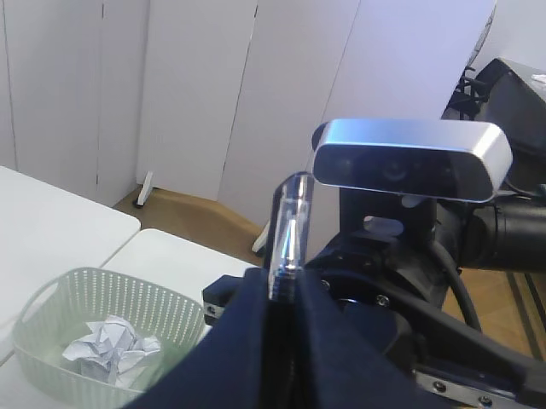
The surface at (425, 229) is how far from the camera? The camera is 8.3 in from the surface at (425, 229).
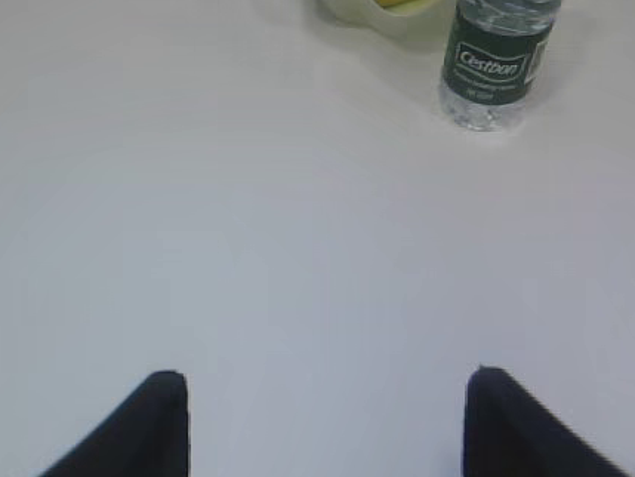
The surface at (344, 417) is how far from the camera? The camera is 14.0 in from the surface at (344, 417).
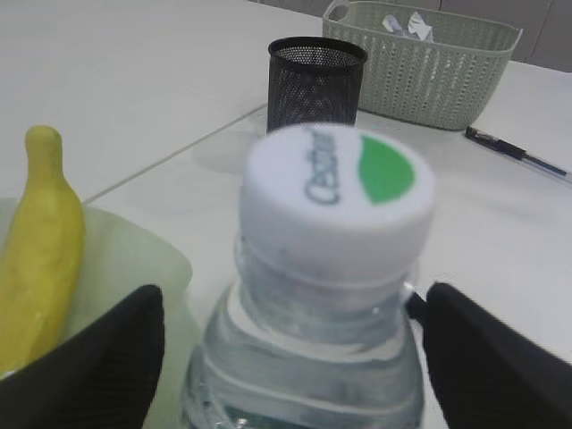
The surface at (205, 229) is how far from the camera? The camera is 12.5 in from the surface at (205, 229).
